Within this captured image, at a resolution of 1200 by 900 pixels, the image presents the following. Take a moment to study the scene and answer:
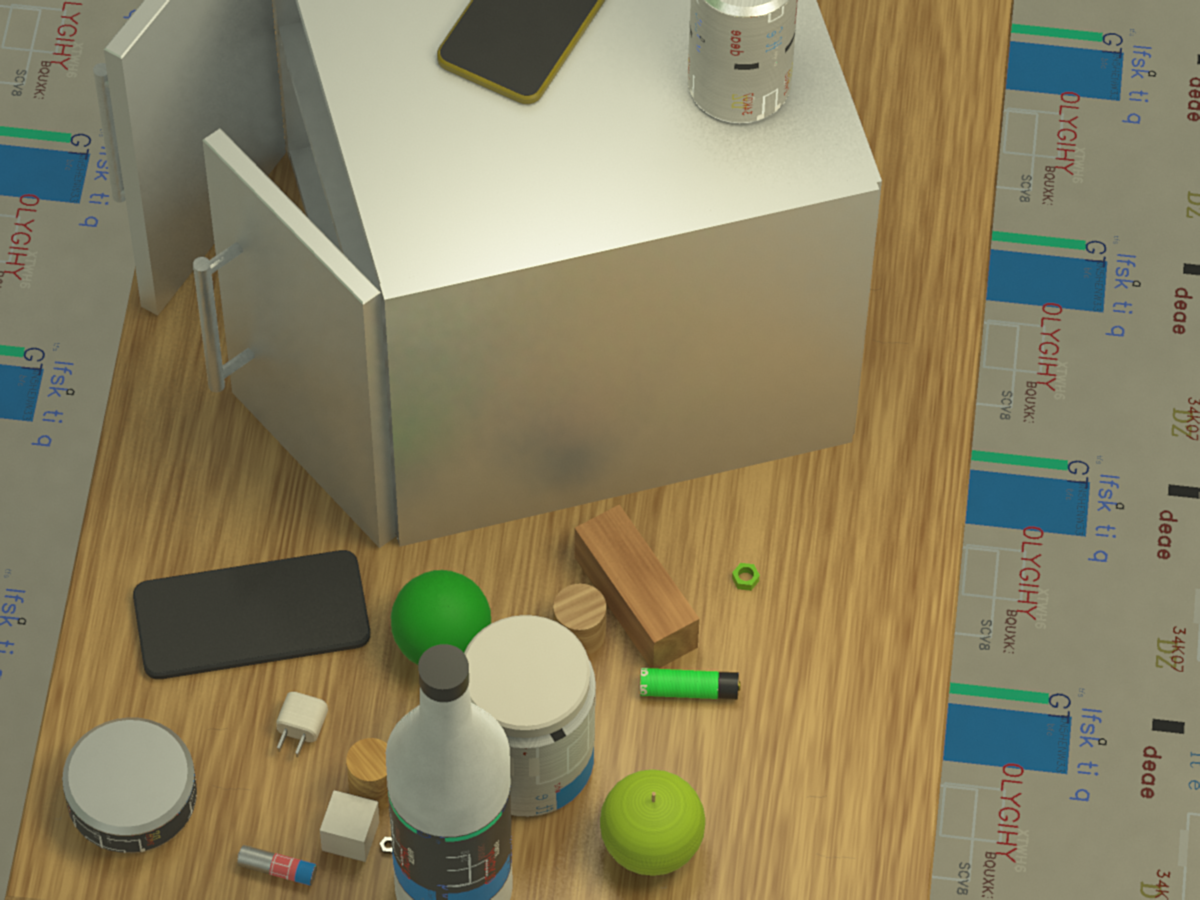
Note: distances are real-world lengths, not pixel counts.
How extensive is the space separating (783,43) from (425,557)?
471 mm

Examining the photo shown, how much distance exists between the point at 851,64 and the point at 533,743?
25.58 inches

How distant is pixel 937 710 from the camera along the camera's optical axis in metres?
3.042

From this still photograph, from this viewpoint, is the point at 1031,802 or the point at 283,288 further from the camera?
the point at 1031,802

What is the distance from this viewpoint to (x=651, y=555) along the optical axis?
3.053 m

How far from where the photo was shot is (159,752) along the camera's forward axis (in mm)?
2983

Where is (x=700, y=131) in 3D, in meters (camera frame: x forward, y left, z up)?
(2.901, -0.063, 0.201)

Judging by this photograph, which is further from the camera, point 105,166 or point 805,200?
point 105,166

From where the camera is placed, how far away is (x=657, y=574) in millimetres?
3046

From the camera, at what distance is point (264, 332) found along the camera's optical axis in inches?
119.07

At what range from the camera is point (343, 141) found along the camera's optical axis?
2.896 metres

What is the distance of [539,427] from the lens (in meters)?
3.017

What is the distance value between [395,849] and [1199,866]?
3.903 feet

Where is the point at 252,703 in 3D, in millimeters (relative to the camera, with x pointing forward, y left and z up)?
(3041, 230, -167)

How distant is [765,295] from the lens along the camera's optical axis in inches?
116.21

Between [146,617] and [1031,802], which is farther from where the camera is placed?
[1031,802]

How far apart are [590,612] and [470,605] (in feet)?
0.270
